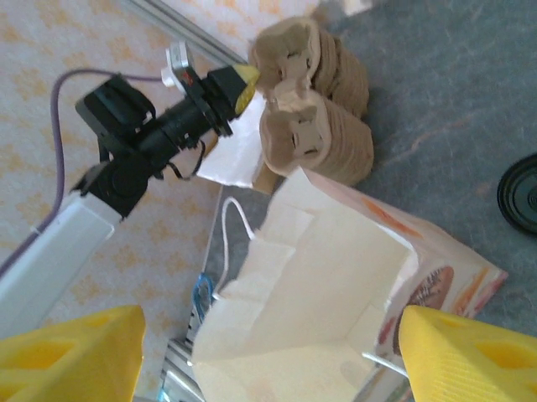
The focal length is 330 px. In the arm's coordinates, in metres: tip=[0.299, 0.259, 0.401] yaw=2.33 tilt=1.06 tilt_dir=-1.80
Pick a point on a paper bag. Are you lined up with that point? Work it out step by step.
Paper bag: pixel (310, 275)
Spot straight below the gripper: (521, 321)
Error right in the image ≈ -0.145 m
Error up in the image ≈ 0.046 m
Image right, in the arm's axes = (cos(yaw), sin(yaw)) = (cos(2.33), sin(2.33)) = (-0.688, 0.725)
Image up, in the arm's axes = (-sin(yaw), cos(yaw)) = (-0.725, -0.688)
Move = error right · image right + error up · image up = -0.145 · (-0.688, 0.725) + 0.046 · (-0.725, -0.688) = (0.066, -0.137) m
New position = tip + move = (0.299, 0.259) + (0.066, -0.137) = (0.365, 0.122) m
Length of the move = √(0.066² + (-0.137)²) = 0.152 m
Lined up (within 0.02 m)? 0.152 ≥ 0.02, so no
